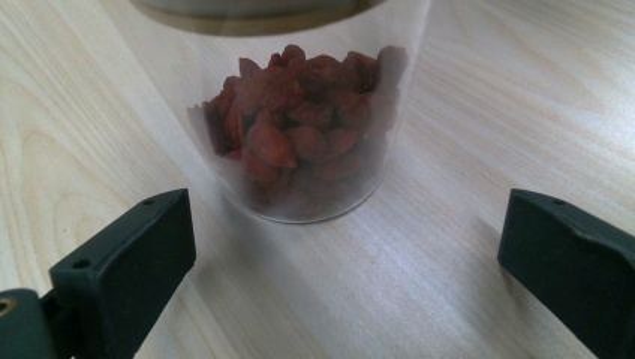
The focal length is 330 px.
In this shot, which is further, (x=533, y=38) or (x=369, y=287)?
(x=533, y=38)

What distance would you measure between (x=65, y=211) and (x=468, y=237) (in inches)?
6.00

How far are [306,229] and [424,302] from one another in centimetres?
4.6

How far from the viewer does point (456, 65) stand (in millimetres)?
152

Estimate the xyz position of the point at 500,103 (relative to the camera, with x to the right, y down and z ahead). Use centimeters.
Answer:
(7.9, -3.2, 13.8)

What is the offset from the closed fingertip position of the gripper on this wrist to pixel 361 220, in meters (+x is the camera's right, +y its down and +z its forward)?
(0.007, 0.008, 0.006)

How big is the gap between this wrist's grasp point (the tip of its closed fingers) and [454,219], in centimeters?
4.1

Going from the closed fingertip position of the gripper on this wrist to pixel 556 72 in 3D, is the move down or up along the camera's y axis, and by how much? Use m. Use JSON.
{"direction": "up", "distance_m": 0.055}

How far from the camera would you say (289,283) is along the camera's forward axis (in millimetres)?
109

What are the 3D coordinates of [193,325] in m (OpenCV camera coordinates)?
(-0.040, 0.047, 0.104)

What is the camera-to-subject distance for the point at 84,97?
0.154 meters

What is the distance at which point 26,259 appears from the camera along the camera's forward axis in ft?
0.390

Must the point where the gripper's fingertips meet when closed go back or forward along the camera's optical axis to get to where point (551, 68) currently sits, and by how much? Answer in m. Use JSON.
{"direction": "forward", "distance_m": 0.035}

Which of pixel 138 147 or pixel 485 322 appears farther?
pixel 138 147

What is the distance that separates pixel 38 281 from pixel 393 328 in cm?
12.4

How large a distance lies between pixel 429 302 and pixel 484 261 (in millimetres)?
25

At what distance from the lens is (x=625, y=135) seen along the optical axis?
0.421 feet

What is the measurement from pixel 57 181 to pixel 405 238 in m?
0.140

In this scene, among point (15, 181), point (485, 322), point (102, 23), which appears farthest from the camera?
point (102, 23)

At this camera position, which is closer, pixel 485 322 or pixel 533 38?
pixel 485 322

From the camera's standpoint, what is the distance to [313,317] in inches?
4.06

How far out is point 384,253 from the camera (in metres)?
0.112

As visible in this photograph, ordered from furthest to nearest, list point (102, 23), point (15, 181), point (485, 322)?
point (102, 23) > point (15, 181) > point (485, 322)

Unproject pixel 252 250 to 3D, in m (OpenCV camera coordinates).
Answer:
(-0.023, 0.025, 0.116)

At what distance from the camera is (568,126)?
0.131m

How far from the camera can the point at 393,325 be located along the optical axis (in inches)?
3.98

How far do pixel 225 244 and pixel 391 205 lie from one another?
6.2cm
